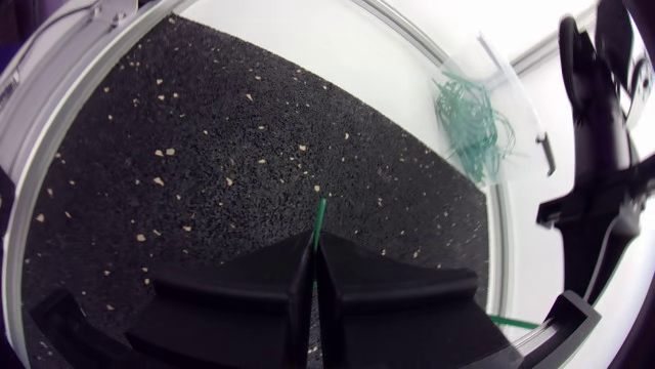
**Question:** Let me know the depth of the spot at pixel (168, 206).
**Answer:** Maybe 126 millimetres.

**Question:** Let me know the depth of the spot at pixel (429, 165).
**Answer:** Maybe 290 millimetres.

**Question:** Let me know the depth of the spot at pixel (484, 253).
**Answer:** Maybe 314 millimetres.

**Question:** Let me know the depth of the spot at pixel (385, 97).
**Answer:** Maybe 307 millimetres.

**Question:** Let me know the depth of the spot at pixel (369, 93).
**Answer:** Maybe 291 millimetres.

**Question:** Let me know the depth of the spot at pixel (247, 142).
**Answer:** Maybe 171 millimetres.

